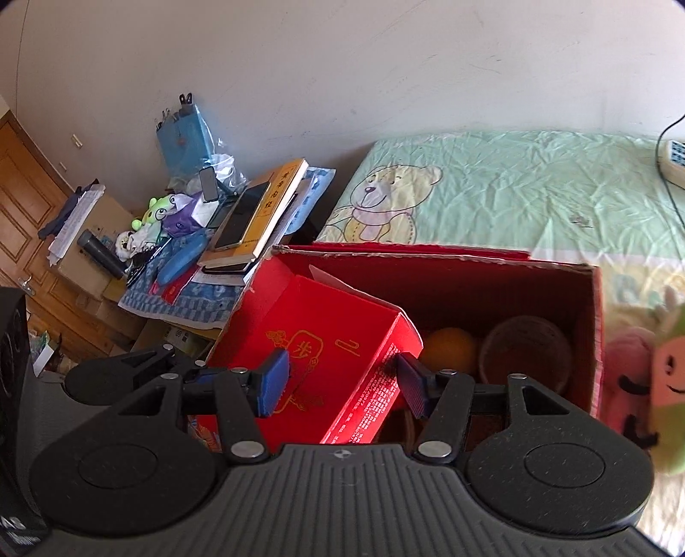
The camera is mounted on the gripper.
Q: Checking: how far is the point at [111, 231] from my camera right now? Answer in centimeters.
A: 96 cm
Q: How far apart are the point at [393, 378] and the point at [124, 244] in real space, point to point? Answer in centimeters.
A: 106 cm
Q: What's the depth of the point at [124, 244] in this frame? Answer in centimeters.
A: 87 cm
